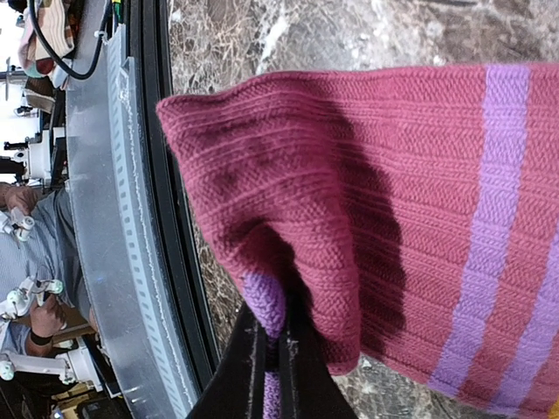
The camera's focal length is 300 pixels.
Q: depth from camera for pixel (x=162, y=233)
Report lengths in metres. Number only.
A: 0.20
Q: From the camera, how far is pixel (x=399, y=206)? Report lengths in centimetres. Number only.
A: 7
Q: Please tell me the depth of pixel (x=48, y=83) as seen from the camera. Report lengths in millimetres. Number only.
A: 492
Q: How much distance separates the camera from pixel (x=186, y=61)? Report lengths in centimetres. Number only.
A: 15
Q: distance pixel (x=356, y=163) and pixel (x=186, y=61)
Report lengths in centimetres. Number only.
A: 12
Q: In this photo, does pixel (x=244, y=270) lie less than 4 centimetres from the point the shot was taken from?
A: no
